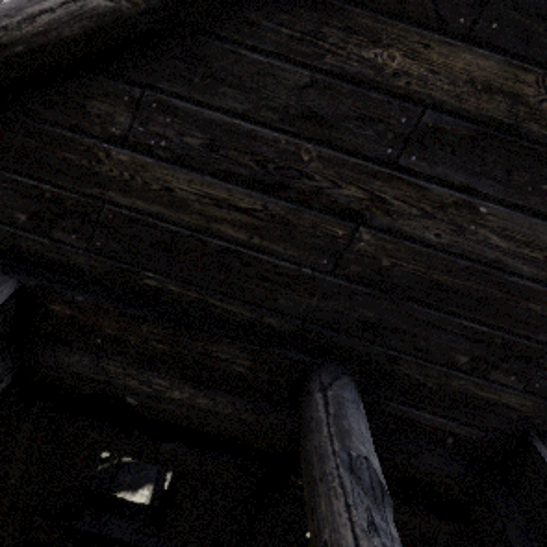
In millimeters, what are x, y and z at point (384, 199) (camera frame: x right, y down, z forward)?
(625, -411, 3693)

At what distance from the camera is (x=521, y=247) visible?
380cm

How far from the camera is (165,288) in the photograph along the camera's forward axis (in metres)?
3.85

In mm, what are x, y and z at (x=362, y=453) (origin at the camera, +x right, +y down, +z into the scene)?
(443, 939, 3059)

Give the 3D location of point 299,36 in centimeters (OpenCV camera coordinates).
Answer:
(11, -125, 341)

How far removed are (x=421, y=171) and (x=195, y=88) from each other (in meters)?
1.38

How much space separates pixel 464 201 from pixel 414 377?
3.85 ft

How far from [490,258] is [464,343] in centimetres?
57

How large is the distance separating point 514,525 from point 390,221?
82.5 inches

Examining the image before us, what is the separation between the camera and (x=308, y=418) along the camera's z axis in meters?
3.40

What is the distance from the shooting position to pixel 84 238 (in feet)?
12.3

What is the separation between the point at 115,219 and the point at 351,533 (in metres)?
2.31

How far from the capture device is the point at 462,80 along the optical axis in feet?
11.5

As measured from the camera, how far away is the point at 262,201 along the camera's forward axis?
12.1ft

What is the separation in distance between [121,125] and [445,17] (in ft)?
6.01

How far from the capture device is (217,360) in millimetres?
3855

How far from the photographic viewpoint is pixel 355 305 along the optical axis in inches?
154

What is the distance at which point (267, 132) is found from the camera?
11.7 ft
